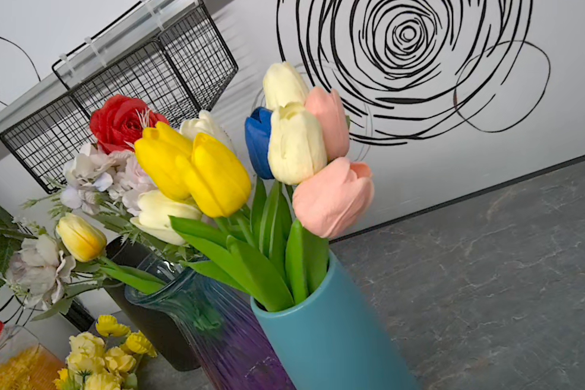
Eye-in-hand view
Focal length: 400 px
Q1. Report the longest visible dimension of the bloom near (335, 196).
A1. Approximately 4.5 centimetres

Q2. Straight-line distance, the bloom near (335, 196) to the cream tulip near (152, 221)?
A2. Approximately 12.5 centimetres

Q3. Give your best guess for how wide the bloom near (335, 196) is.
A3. Approximately 3.2 centimetres

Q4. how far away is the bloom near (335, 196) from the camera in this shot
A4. Approximately 21.0 centimetres

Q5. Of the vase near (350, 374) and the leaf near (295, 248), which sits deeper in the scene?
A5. The vase

